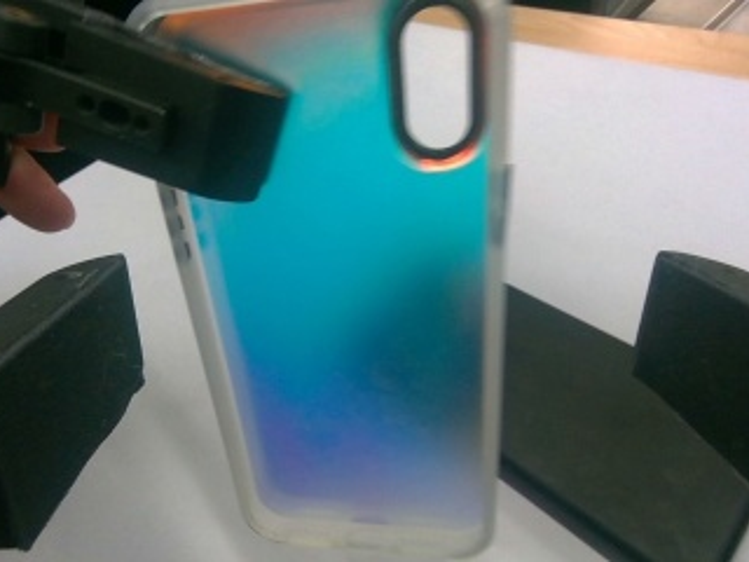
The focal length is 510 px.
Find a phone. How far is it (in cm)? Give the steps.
Pixel: (342, 272)
Endpoints: (183, 277), (499, 277)
Size in pixels = 499 - 183 = 316 px
Actual size ≈ 6.5 cm
Depth = focal length × actual size / size in pixels = 510 × 6.5 / 316 = 10.5 cm
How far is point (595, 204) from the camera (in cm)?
28.3
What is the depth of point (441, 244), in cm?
9.5
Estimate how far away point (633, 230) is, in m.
0.265
